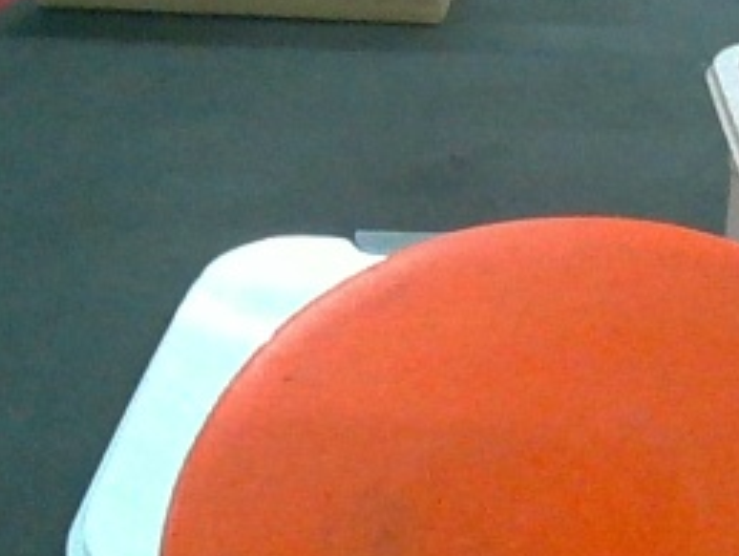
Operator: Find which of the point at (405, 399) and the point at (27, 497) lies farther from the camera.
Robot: The point at (27, 497) lies farther out.
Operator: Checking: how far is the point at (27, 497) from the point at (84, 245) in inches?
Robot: 10.9 inches
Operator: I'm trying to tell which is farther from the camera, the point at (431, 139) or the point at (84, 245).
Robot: The point at (431, 139), it's more distant.
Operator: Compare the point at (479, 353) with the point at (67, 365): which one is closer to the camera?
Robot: The point at (479, 353).
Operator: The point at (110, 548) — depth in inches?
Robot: 17.4 inches from the camera.
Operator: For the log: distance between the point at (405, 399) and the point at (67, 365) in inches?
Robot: I get 22.1 inches.
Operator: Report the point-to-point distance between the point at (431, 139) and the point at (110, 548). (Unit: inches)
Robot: Looks like 22.1 inches.
